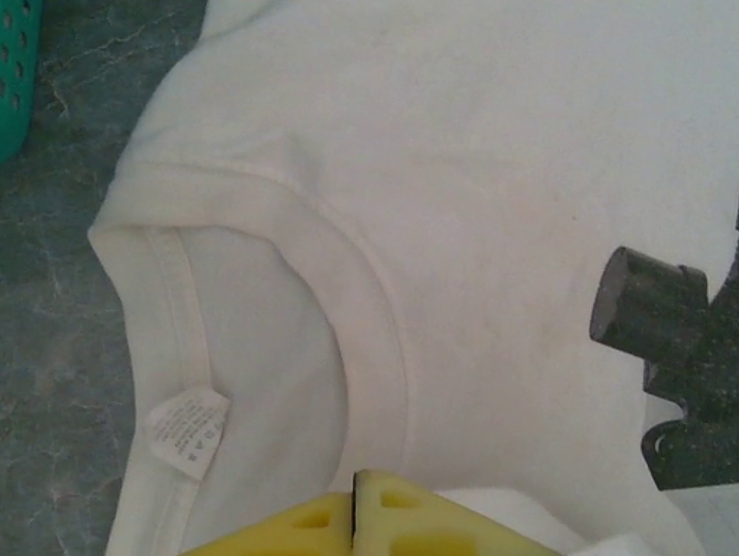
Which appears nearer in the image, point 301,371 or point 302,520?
point 302,520

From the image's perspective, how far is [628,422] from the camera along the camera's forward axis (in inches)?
8.27

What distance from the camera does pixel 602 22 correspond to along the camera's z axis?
0.217m

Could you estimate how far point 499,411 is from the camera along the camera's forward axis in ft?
0.682

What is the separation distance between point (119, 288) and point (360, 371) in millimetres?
93

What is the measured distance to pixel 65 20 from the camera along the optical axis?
0.679 feet

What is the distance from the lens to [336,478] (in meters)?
0.204

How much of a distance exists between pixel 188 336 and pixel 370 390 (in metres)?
0.069

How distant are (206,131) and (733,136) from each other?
196mm

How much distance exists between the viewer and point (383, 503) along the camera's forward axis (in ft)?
0.261

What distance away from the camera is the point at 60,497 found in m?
0.199

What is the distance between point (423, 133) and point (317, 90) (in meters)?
0.042

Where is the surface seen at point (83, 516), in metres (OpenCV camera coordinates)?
(-0.104, 0.086, 0.199)

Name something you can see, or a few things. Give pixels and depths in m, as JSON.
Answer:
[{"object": "collar", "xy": [370, 307], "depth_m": 0.207}]

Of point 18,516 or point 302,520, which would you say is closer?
point 302,520

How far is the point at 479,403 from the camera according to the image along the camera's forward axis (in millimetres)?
208

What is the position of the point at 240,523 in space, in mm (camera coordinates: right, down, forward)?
(-47, 89, 202)

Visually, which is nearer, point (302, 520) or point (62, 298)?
point (302, 520)
